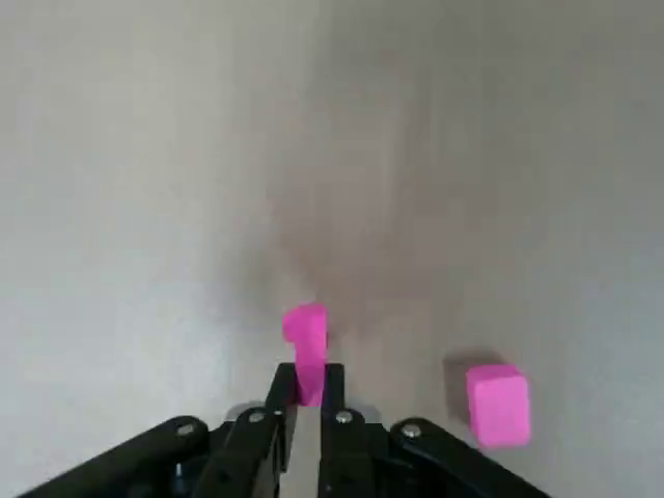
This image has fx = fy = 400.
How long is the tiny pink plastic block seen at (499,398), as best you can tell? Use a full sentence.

The real-world length of the tiny pink plastic block seen at (499,398) comes to approximately 36 mm.

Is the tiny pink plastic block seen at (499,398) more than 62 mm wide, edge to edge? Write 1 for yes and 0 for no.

0

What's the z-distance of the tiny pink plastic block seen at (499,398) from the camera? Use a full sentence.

Along the camera's viewing axis, the tiny pink plastic block seen at (499,398) is 175 mm out.

